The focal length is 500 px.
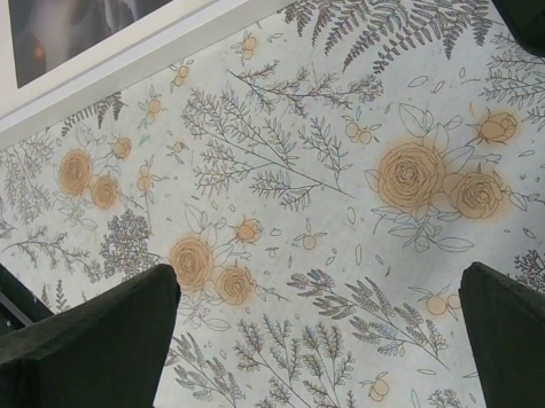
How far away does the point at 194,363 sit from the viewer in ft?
1.178

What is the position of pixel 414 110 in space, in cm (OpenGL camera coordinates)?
(8.6, 5.6, -29.4)

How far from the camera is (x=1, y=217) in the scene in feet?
1.594

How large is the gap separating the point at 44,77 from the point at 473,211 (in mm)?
396

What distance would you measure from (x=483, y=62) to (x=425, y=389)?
0.191 meters

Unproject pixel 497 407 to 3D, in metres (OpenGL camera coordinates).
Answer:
(0.055, -0.050, -0.115)

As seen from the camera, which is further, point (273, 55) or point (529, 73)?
point (273, 55)

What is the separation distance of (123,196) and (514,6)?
0.308 m

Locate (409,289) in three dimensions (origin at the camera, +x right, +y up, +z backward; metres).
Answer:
(0.081, -0.050, -0.286)

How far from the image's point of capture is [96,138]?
43.0cm

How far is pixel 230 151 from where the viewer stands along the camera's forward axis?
0.360 meters

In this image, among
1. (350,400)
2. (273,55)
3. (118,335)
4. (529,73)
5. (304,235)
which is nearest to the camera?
(118,335)

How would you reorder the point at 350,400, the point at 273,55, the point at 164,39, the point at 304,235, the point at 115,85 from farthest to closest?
the point at 115,85, the point at 164,39, the point at 273,55, the point at 304,235, the point at 350,400

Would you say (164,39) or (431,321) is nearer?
(431,321)

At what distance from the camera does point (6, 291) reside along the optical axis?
47.7 centimetres

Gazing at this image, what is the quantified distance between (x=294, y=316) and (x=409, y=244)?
3.53 inches

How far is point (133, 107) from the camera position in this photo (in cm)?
41.2

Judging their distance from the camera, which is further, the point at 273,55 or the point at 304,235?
the point at 273,55

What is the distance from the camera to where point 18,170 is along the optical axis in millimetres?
479

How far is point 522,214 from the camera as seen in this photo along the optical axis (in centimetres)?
25.8

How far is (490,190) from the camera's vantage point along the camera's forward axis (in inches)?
10.53

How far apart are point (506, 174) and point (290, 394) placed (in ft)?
0.626

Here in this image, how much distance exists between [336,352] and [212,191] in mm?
143
